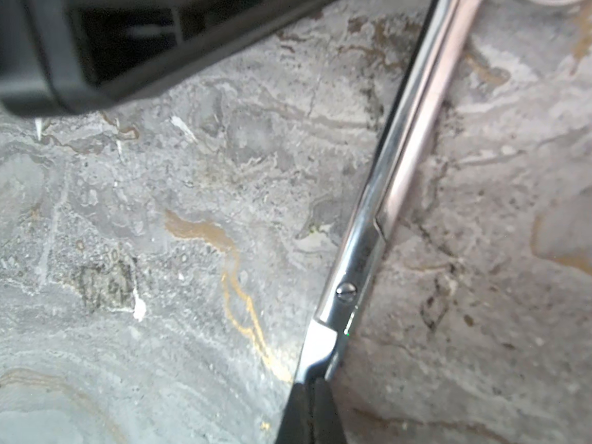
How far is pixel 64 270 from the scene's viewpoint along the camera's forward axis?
0.501ft

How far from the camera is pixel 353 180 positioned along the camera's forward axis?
0.092 m

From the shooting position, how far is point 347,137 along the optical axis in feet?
0.301

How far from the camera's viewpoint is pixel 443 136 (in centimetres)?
8.1

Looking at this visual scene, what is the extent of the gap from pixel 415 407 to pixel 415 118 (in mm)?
69

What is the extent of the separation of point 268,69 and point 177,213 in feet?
0.182

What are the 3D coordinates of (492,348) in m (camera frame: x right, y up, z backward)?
(0.046, -0.028, -0.081)

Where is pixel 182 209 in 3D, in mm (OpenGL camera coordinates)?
(-39, 4, -120)

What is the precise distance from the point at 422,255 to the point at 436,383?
3.0 cm

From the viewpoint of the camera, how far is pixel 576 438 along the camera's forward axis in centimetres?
7.5

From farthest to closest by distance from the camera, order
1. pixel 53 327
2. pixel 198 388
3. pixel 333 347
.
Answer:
pixel 53 327
pixel 198 388
pixel 333 347

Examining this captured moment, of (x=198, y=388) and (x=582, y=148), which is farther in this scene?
(x=198, y=388)

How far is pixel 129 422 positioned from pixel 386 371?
107 mm

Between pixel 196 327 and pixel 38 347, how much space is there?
0.316ft

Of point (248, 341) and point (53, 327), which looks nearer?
point (248, 341)

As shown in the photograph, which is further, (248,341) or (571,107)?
(248,341)

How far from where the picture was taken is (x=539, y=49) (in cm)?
7.1

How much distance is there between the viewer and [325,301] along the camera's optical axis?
0.096m

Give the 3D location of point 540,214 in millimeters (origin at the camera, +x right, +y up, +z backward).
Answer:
(54, 2, -74)

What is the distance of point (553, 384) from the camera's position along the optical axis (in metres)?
0.076

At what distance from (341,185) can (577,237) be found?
0.054 meters

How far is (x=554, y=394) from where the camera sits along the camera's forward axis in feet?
0.250

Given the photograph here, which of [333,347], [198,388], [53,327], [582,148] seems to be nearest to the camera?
[582,148]
